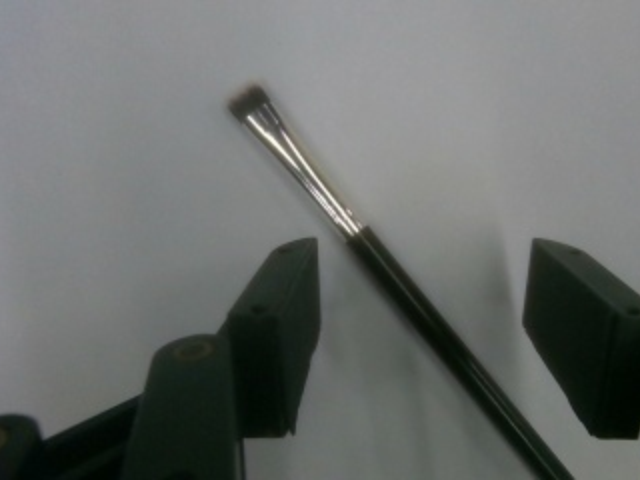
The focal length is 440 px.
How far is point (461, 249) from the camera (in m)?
0.12
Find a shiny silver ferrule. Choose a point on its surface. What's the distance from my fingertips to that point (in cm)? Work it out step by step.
Where the fingertips would meet: at (417, 265), depth ≈ 11.2 cm
Shiny silver ferrule: at (261, 119), depth ≈ 11.9 cm
Ahead = object depth - fingertip depth = 11.9 - 11.2 = 0.7 cm
Right of the fingertips ≈ -4.2 cm
Down from the fingertips ≈ -3.9 cm
Straight-line distance = √(ahead² + right² + down²) = √(0.7² + (-4.2)² + (-3.9)²) = 5.8 cm
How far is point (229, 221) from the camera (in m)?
0.12
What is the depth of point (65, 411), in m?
0.12
